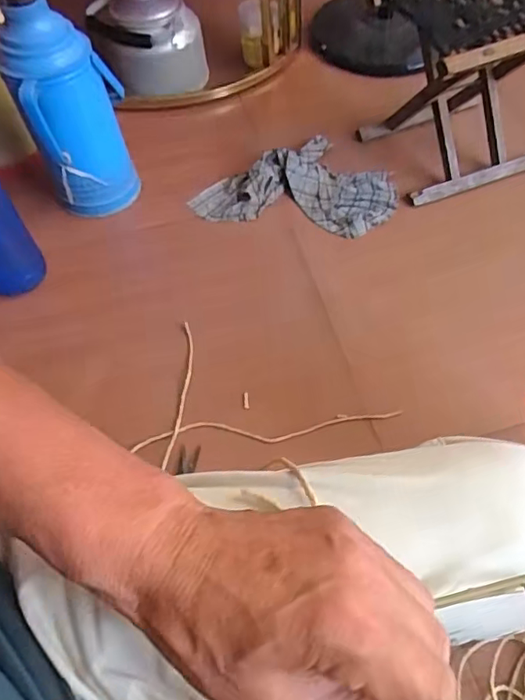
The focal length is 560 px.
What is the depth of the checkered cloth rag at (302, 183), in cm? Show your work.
Edges: (206, 188), (395, 212)
True size ≈ 37.8 cm
Size in the image = sqrt((395 - 206)^2 + (212 - 188)^2) = 191 px
Distance = focal length * true size / size in the image = 560 * 37.8 / 191 = 110.8 cm
